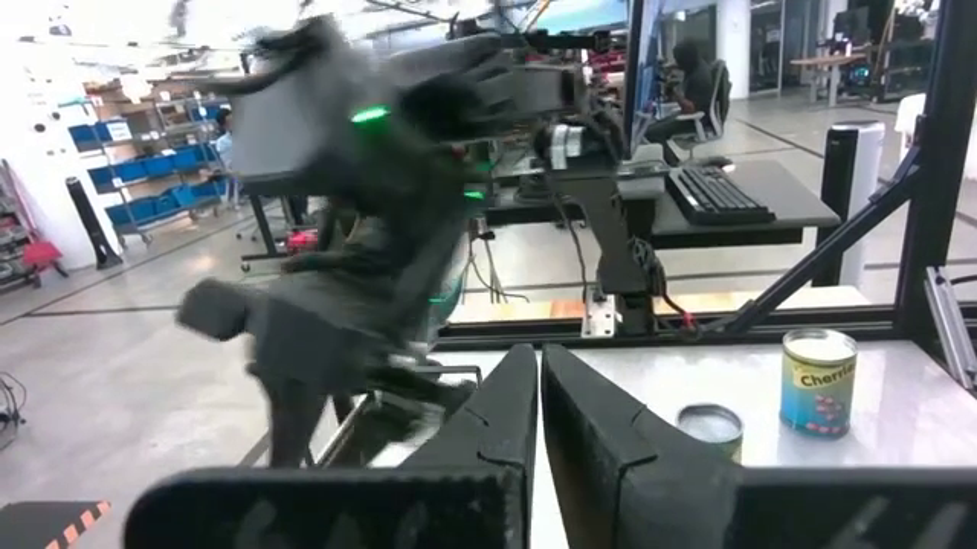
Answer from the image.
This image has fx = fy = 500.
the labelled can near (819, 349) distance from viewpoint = 514 mm.
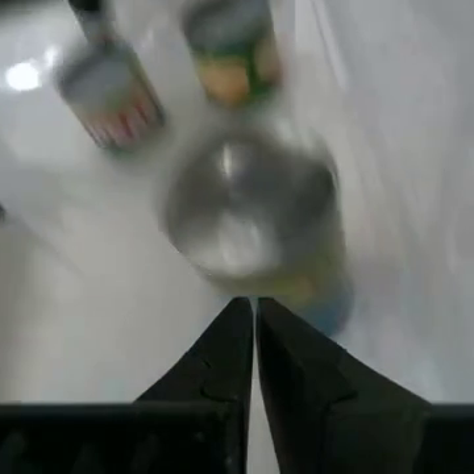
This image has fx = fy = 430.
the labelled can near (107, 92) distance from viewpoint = 285 mm.
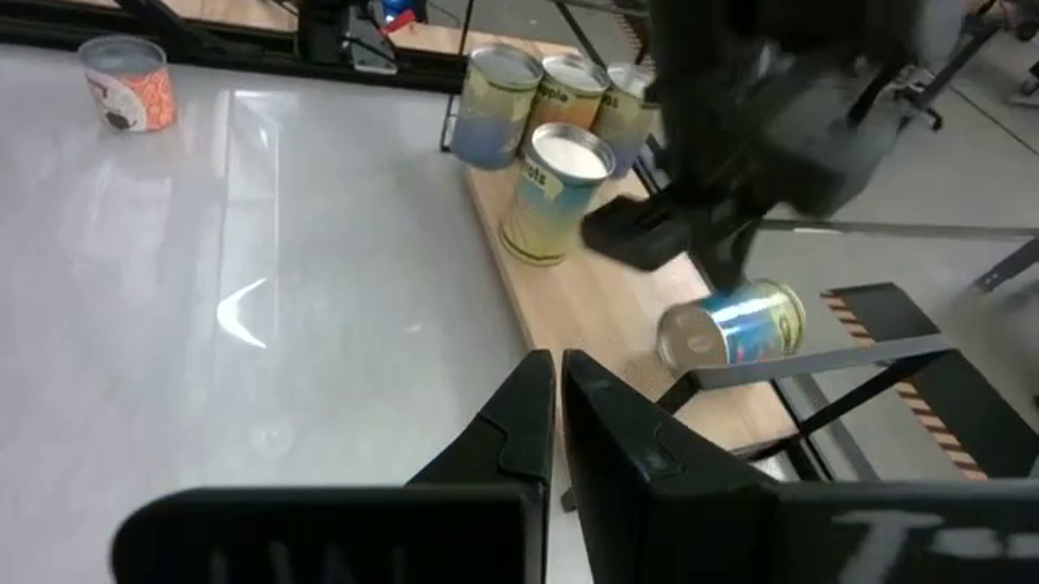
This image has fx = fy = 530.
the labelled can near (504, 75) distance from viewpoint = 458 mm.
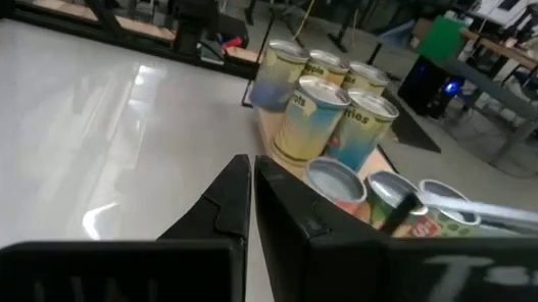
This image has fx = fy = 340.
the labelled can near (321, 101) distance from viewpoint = 381 mm.
